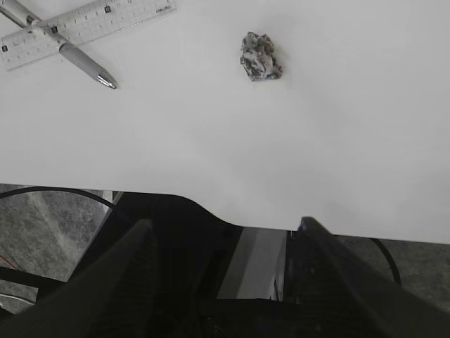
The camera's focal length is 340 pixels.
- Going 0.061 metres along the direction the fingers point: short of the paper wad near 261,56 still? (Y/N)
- Y.
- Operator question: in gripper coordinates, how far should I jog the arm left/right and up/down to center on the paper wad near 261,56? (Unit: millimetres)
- Right by 30 millimetres, up by 36 millimetres.
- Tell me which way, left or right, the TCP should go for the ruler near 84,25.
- Left.
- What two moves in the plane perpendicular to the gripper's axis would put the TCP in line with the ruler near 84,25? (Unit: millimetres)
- Left by 111 millimetres, up by 52 millimetres.
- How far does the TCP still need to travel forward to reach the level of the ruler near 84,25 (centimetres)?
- Approximately 21.3 centimetres.
